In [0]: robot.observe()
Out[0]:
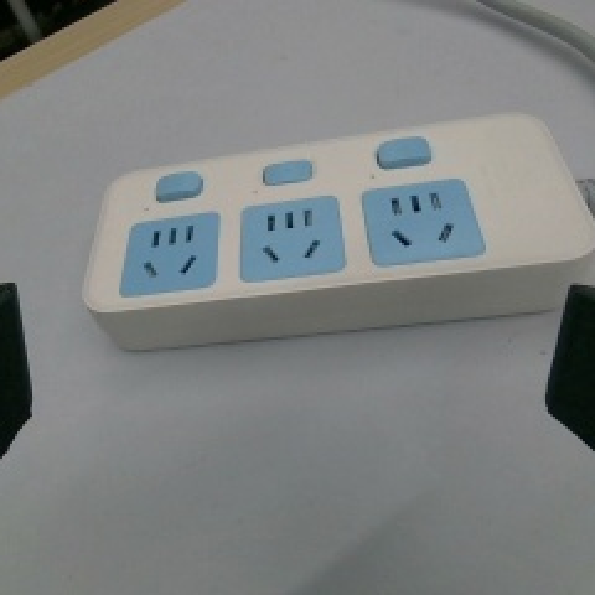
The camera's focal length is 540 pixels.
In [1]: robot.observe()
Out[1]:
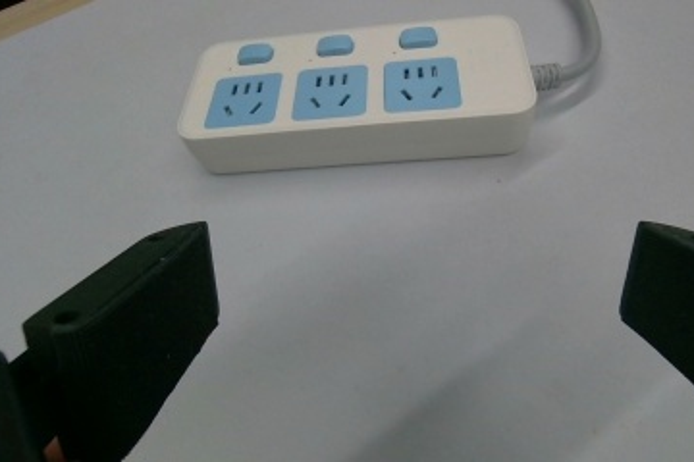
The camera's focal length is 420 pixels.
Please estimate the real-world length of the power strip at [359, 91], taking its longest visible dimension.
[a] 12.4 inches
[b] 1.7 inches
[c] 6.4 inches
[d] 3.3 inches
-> [c]
